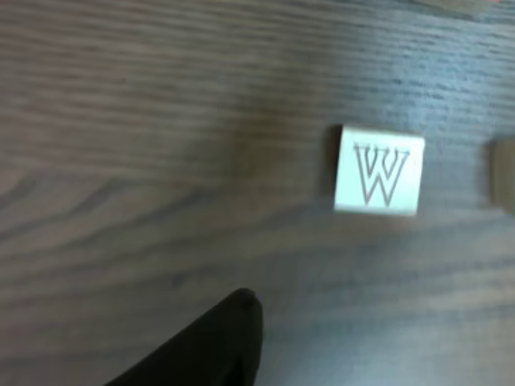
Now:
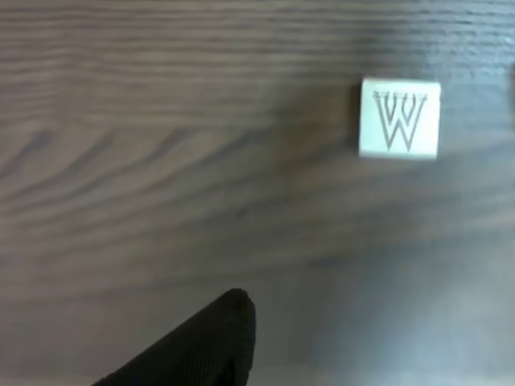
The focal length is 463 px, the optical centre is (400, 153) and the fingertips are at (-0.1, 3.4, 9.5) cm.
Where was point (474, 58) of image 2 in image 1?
[444, 134]
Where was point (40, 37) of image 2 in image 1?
out of view
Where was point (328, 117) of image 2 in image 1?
[286, 181]
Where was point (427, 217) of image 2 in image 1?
[382, 293]
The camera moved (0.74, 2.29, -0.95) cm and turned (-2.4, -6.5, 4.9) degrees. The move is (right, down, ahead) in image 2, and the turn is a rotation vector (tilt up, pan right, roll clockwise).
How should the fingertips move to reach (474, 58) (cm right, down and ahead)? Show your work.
In image 1: (444, 134)
Lens distortion: small
With the camera's turn undone = (444, 134) rotated by (2.4, 6.5, -4.9) degrees = (495, 108)
Shift in y = 108 - 58 = 50 px
Pixels from centre = 108 - 153 = -45 px
Depth = (focal length × move down - pixels from centre × move ahead) / shift = (463 × 2.29 - (-45) × (-0.95)) / 50 = (1060.27 - 42.75) / 50 = 1017.52 / 50 = 20.4 cm
Right of the camera = (x - centre x) × depth / focal length = (474 - 400) × 20.4 / 463 = 3.3 cm
Down from the camera = (y - centre y) × depth / focal length = (58 - 153) × 20.4 / 463 = -4.2 cm
From the fingertips = (right, down, depth) - fingertips = (3.3, -4.2, 20.4) - (-0.1, 3.4, 9.5) = (3.4, -7.6, 10.9) cm
If I closed now, would that point be between the fingertips? no
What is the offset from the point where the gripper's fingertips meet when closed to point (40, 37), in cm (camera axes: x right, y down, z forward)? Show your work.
In image 1: out of view, so can't triangulate
Depth by eye ≈ 19.9 cm
Right of the camera ≈ -15.7 cm
Down from the camera ≈ -5.0 cm
From the fingertips = (right, down, depth) - fingertips = (-15.7, -5.0, 19.9) - (-0.1, 3.4, 9.5) = (-15.6, -8.4, 10.4) cm
If I closed now, would that point be between the fingertips? no
